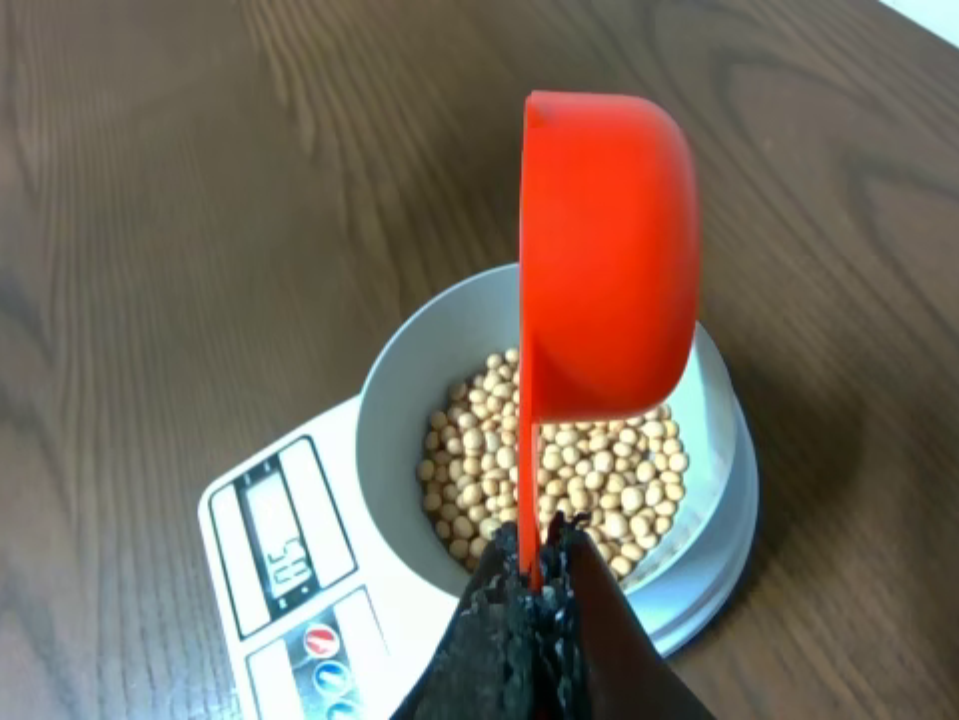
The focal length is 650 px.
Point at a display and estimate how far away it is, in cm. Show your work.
Position in the image: (280, 547)
Opposite edges: (265, 479), (292, 586)
Size in the image = sqrt((292 - 265)**2 + (586 - 479)**2) = 110 px
Physical size ~ 4.9 cm
Distance from the camera = focal length * physical size / size in the image = 650 * 4.9 / 110 = 29.0 cm
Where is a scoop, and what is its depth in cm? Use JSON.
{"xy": [610, 223], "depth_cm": 10.5}
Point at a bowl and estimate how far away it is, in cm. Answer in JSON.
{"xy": [462, 329], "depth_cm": 24.2}
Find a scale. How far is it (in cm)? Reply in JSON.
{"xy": [334, 619], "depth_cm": 24.8}
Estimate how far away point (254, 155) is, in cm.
43.2
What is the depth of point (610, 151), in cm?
11.0
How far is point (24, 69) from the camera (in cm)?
54.7
